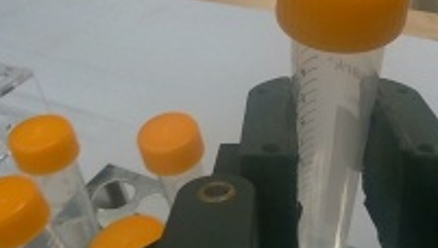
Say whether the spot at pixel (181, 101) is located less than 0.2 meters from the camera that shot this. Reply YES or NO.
NO
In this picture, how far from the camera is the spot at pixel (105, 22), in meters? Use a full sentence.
The depth of the spot at pixel (105, 22) is 0.533 meters.
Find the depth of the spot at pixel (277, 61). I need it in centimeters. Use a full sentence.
Measured from the camera, the spot at pixel (277, 61) is 43.3 centimeters away.
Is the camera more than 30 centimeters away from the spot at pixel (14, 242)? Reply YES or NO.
NO
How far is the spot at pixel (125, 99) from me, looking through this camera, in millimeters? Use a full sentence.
The spot at pixel (125, 99) is at a depth of 413 millimeters.
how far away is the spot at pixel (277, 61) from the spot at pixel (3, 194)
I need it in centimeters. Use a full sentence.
The real-world distance between the spot at pixel (3, 194) and the spot at pixel (277, 61) is approximately 31.8 centimeters.
